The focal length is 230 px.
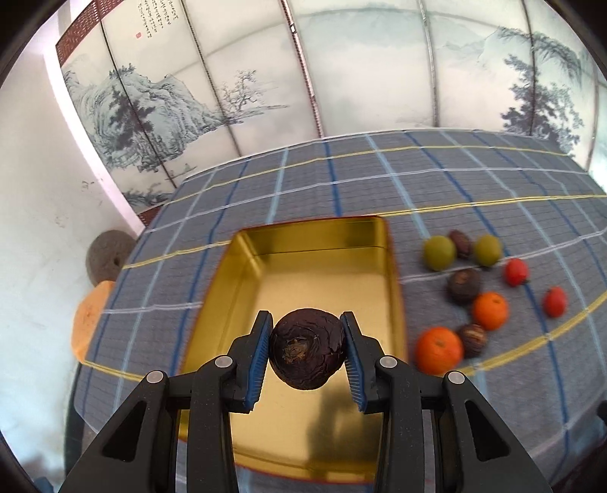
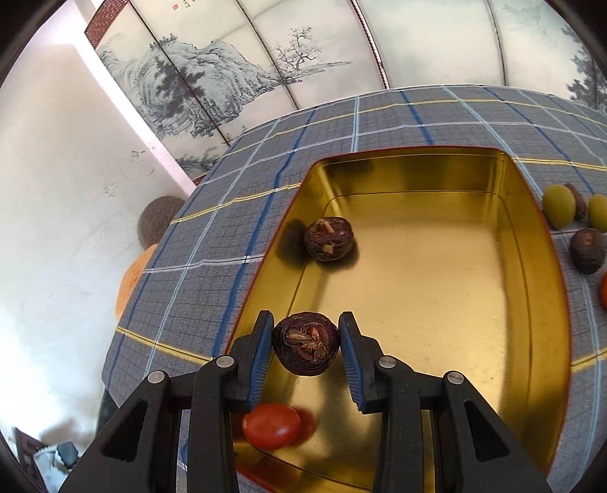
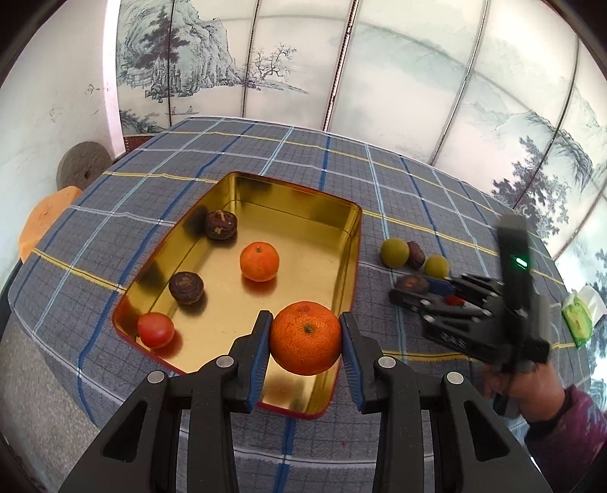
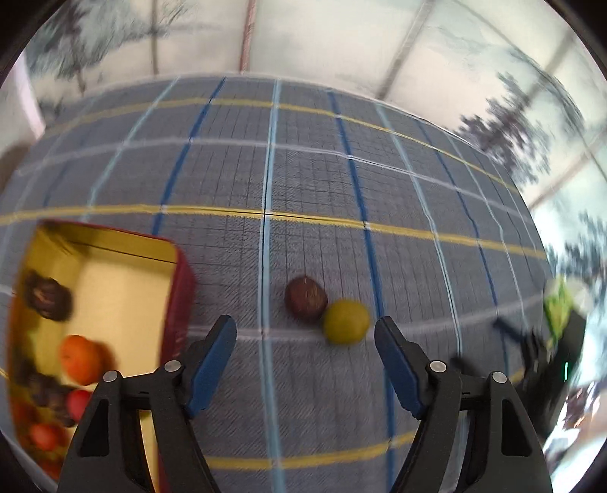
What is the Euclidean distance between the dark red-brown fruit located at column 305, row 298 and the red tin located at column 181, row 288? The Euclidean distance from the dark red-brown fruit located at column 305, row 298 to the red tin located at column 181, row 288 measures 8.7 cm.
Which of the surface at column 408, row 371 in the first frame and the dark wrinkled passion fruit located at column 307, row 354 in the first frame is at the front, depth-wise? Weighing the surface at column 408, row 371 in the first frame against the dark wrinkled passion fruit located at column 307, row 354 in the first frame for camera distance, the nearer is the surface at column 408, row 371 in the first frame.
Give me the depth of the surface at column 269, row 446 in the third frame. Looking through the camera, the surface at column 269, row 446 in the third frame is about 13.5 cm away.
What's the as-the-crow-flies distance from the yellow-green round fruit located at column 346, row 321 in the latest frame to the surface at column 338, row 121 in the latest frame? A string stretched from the yellow-green round fruit located at column 346, row 321 in the latest frame to the surface at column 338, row 121 in the latest frame would measure 30.6 cm.
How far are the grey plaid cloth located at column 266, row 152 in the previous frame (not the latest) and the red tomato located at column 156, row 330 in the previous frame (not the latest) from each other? Between the grey plaid cloth located at column 266, row 152 in the previous frame (not the latest) and the red tomato located at column 156, row 330 in the previous frame (not the latest), the distance is 39.6 cm.
